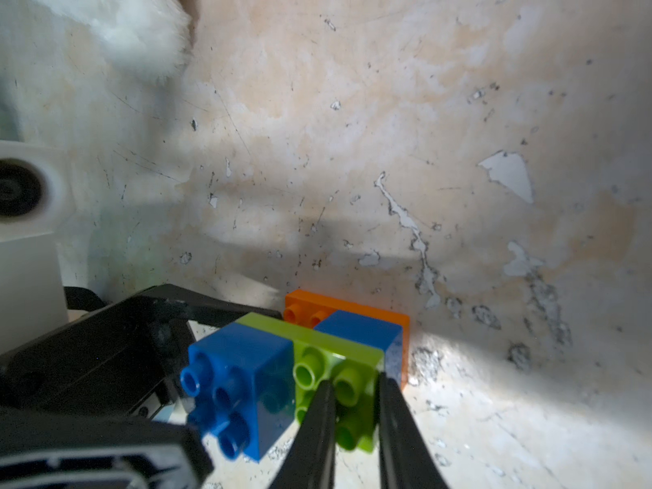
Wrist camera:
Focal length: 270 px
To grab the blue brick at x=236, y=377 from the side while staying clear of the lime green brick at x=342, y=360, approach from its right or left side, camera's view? left
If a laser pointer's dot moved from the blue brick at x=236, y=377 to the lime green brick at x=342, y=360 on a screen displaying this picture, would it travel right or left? right
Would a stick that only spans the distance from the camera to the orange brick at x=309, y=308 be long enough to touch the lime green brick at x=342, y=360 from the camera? yes
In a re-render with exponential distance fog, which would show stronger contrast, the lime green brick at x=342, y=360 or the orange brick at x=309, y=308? the lime green brick
